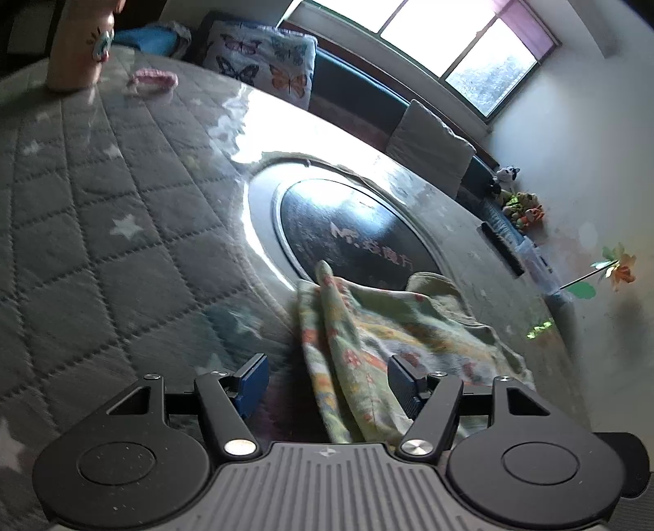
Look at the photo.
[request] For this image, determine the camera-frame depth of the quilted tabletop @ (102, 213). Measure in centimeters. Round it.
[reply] 16cm
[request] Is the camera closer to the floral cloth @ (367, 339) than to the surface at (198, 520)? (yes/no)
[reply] no
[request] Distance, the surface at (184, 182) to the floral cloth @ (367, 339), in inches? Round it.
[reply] 8in
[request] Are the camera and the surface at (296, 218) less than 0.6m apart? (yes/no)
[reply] yes
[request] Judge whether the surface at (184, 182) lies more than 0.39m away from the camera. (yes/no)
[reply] no
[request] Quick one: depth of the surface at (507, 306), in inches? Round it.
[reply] 18in
